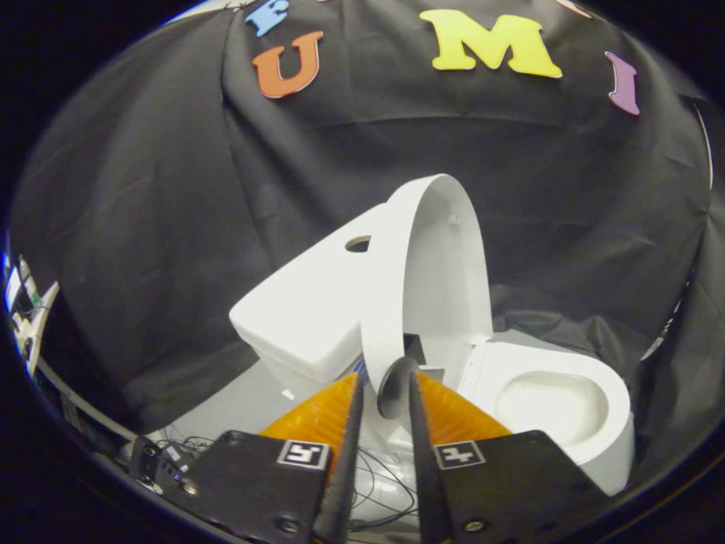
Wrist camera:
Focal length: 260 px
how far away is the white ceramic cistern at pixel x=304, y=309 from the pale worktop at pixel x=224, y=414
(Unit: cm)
118.7 cm
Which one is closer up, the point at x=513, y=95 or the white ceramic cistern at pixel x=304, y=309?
the white ceramic cistern at pixel x=304, y=309
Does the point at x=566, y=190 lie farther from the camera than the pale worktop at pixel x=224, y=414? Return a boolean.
false
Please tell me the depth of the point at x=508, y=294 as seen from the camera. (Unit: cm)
94.7 cm
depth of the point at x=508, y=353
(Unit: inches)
17.1 in
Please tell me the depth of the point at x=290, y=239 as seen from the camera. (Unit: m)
1.046 m
